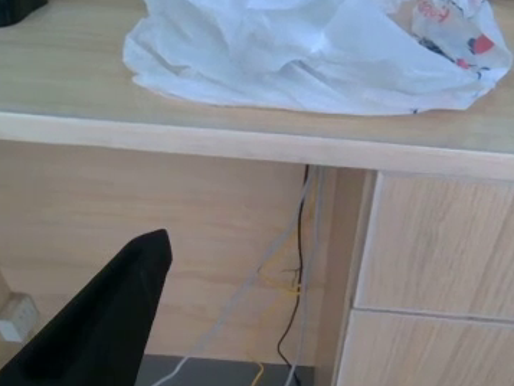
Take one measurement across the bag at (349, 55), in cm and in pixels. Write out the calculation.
Actual size ≈ 27.5 cm
Edges: (124, 55), (511, 55)
Size in pixels = 511 - 124 = 387 px
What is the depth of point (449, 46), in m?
0.376
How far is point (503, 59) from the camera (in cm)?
34.2
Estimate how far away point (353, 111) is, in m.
0.302
